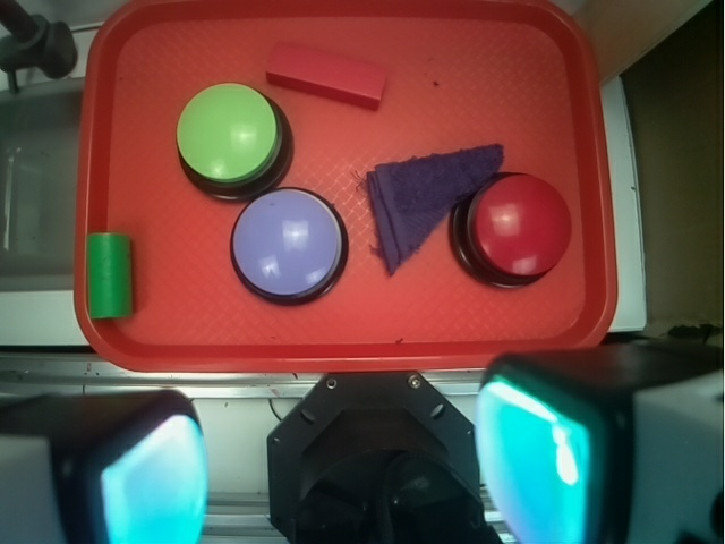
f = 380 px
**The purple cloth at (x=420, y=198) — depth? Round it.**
approx. 27 cm

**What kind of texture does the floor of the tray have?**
A fine raised crisscross pattern

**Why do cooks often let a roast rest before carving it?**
Resting helps the meat hold on to its juices when it is cut.

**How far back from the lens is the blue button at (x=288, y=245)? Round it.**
approx. 25 cm

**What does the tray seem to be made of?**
The tray seems to be made of plastic.

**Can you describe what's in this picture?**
A red tray holds three round push buttons in green, blue and red, along with a folded purple cloth, a red block and a green cylinder, with parts of a gripper at the bottom of the view.

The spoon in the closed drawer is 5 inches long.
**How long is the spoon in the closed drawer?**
The spoon is 5 inches long.

